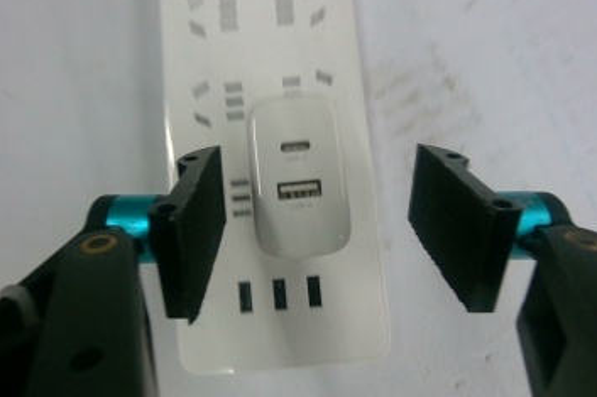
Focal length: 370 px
Along whichever side is longest, how long is the charger at (300, 176)?
A: 0.04 metres B: 0.13 metres C: 0.07 metres
Answer: C: 0.07 metres
Measure the width of the charger at (300, 176) from the image. Give it in meters.
Answer: 0.04 metres
The strip at (269, 328) — depth?
A: 0.15 metres B: 0.26 metres
Answer: A: 0.15 metres
Where along the depth axis is the charger at (300, 176), counting from the camera?
A: 0.15 metres B: 0.24 metres C: 0.37 metres
Answer: A: 0.15 metres
